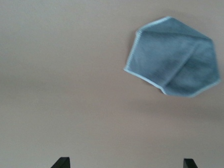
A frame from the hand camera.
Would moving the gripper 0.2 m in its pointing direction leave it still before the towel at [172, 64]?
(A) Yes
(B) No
A
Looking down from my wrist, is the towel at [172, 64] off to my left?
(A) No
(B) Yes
A
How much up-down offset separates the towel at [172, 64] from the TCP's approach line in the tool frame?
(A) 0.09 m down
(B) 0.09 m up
B
